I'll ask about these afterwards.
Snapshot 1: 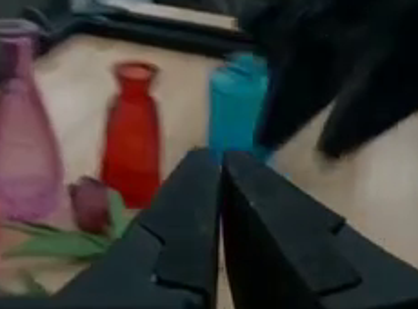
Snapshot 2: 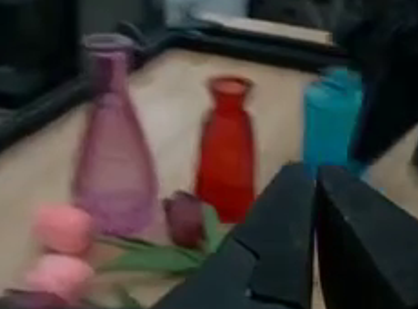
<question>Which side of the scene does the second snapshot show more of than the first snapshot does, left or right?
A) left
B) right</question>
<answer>A</answer>
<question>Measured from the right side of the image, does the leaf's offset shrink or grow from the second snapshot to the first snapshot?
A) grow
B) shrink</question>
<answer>A</answer>
